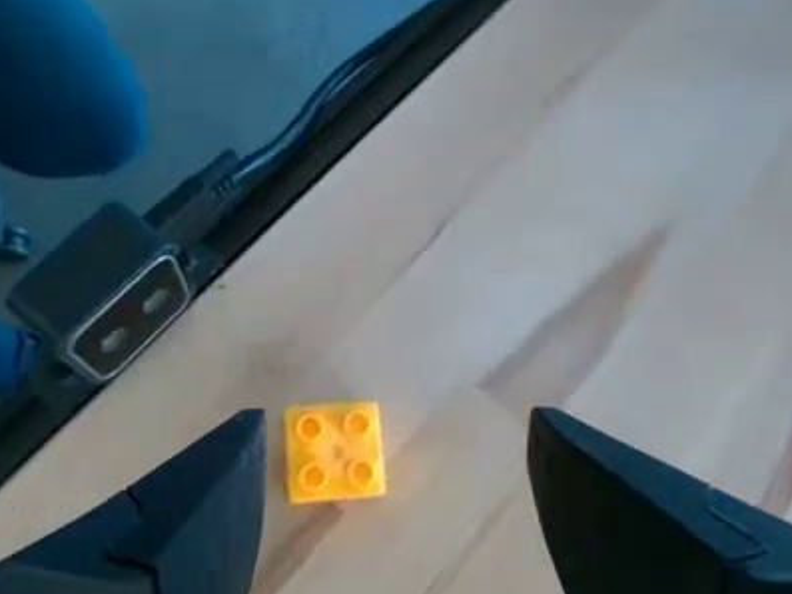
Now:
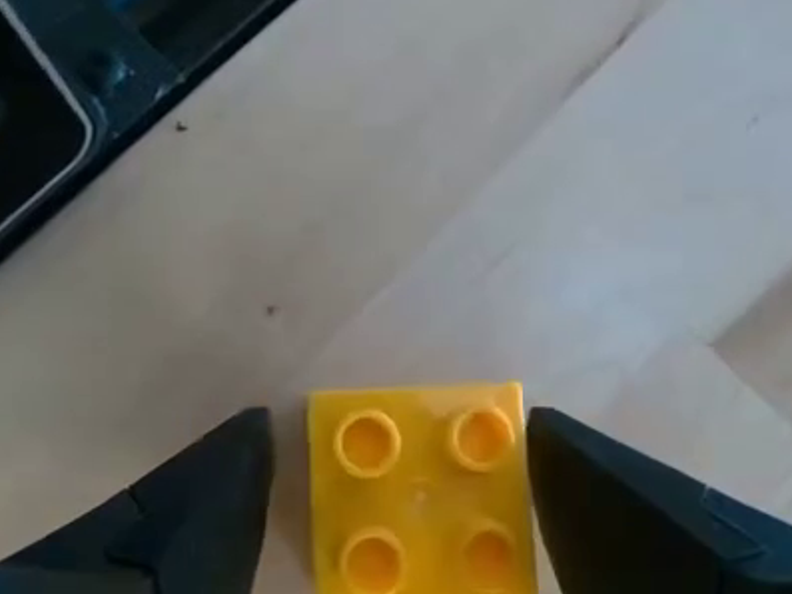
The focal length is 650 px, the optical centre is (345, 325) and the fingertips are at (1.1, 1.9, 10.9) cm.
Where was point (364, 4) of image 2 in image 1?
[309, 222]
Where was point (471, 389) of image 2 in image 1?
[353, 404]
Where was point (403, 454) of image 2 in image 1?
[325, 432]
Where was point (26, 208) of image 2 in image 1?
[157, 332]
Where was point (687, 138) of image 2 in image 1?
[467, 283]
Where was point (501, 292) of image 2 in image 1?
[375, 360]
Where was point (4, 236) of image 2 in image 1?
[145, 345]
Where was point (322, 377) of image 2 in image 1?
[293, 402]
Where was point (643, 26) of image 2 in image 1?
[450, 224]
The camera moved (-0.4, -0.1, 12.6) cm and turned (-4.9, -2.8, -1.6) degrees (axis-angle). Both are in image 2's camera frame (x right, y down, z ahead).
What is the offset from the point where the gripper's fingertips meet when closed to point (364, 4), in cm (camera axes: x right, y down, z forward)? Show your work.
Match in image 1: (309, 222)
Lens distortion: small
Without the rotation = (309, 222) rotated by (4.9, 2.8, 1.6) degrees = (344, 164)
Shift in y = 164 - 4 = 160 px
Pixels from centre = 164 - 325 = -161 px
Depth = (focal length * move down - pixels from centre * move ahead) / shift = (650 * (-0.1) - (-161) * 12.6) / 160 = (-65 - (-2028.6)) / 160 = 1963.6 / 160 = 12.3 cm
Right of the camera = (x - centre x) * depth / focal length = (364 - 345) * 12.3 / 650 = 0.4 cm
Down from the camera = (y - centre y) * depth / focal length = (4 - 325) * 12.3 / 650 = -6.1 cm
Offset = (right, down, depth) - fingertips = (0.4, -6.1, 12.3) - (1.1, 1.9, 10.9) = (-0.7, -8.0, 1.4) cm
Is that point where the fingertips would close? no
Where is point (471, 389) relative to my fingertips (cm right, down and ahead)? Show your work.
Match in image 1: (353, 404)
Lens distortion: small
Without the rotation = (353, 404) rotated by (4.9, 2.8, 1.6) degrees = (383, 349)
Shift in x = 383 - 471 = -88 px
Pixels from centre = 383 - 345 = 38 px
Depth = (focal length * move right - pixels from centre * move ahead) / shift = (650 * (-0.4) - 38 * 12.6) / (-88) = (-260 - 478.8) / (-88) = -738.8 / (-88) = 8.4 cm
Right of the camera = (x - centre x) * depth / focal length = (471 - 345) * 8.4 / 650 = 1.6 cm
Down from the camera = (y - centre y) * depth / focal length = (389 - 325) * 8.4 / 650 = 0.8 cm
Offset = (right, down, depth) - fingertips = (1.6, 0.8, 8.4) - (1.1, 1.9, 10.9) = (0.5, -1.1, -2.5) cm
Is that point where the fingertips would close? no
